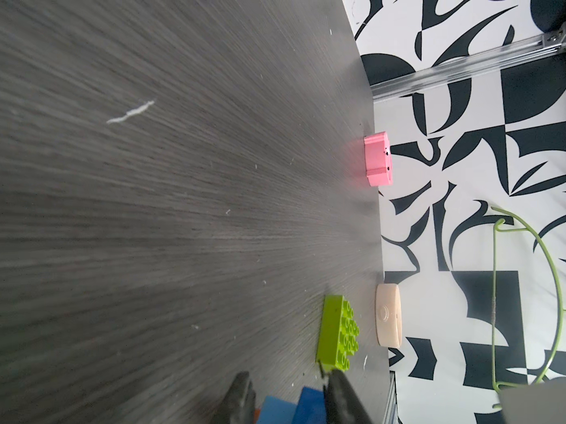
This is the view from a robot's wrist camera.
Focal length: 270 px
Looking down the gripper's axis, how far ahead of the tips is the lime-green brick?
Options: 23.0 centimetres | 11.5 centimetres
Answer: 11.5 centimetres
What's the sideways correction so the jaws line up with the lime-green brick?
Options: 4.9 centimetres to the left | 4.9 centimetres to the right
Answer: 4.9 centimetres to the right
